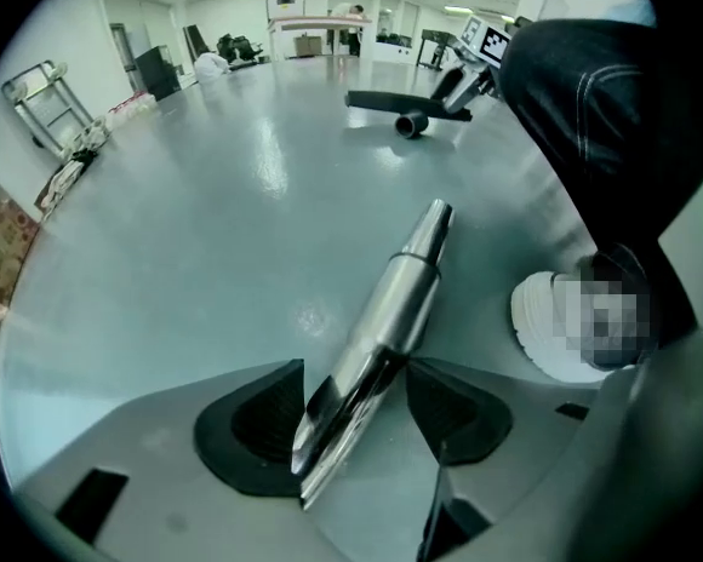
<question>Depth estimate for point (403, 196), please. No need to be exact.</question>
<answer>Seen from the camera, point (403, 196) lies at a depth of 20 cm.</answer>
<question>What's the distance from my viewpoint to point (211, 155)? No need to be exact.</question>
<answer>The scene depth at point (211, 155) is 23 cm.</answer>
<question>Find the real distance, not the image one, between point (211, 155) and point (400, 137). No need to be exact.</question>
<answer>In the real scene, point (211, 155) and point (400, 137) are separated by 33 cm, point to point.</answer>
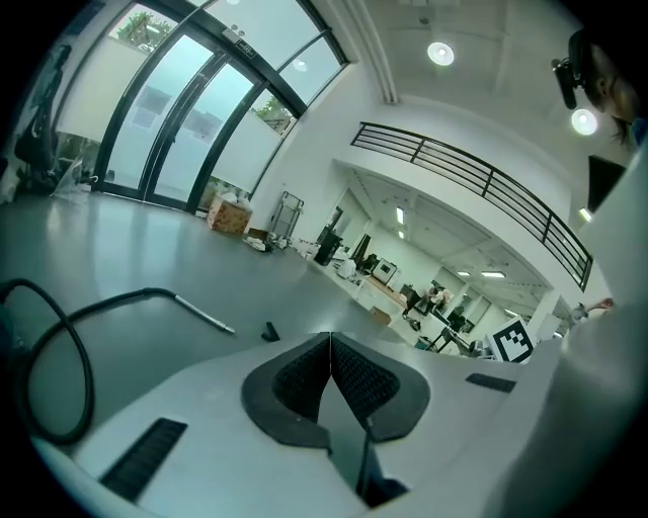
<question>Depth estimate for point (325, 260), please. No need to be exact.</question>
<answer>Seen from the camera, point (325, 260) lies at a depth of 489 cm.</answer>
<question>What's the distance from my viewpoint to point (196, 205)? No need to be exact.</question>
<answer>The scene depth at point (196, 205) is 203 cm.</answer>
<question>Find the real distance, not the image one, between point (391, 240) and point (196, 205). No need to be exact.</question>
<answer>In the real scene, point (391, 240) and point (196, 205) are separated by 751 cm, point to point.</answer>
